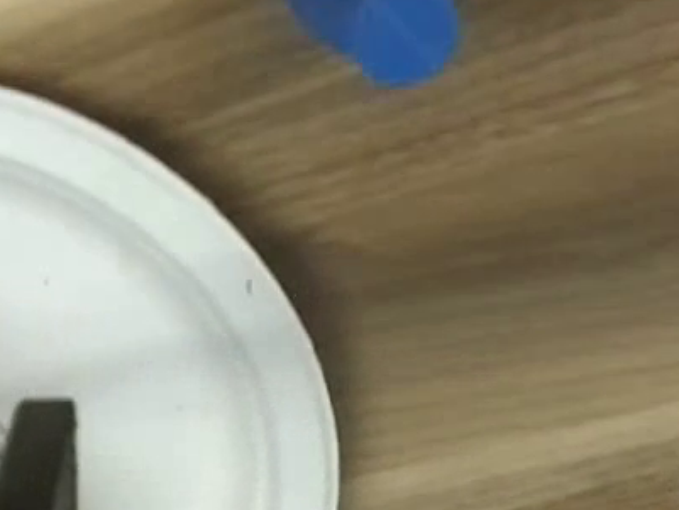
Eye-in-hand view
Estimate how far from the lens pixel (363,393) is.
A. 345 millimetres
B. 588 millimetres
A.

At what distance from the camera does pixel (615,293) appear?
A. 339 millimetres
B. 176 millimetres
A.

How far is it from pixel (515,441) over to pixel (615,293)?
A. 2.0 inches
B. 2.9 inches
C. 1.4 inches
A.

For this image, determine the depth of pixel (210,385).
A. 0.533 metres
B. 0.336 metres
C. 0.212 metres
B.

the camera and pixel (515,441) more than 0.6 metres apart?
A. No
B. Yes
A.

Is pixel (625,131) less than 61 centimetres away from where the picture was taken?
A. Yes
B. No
A.

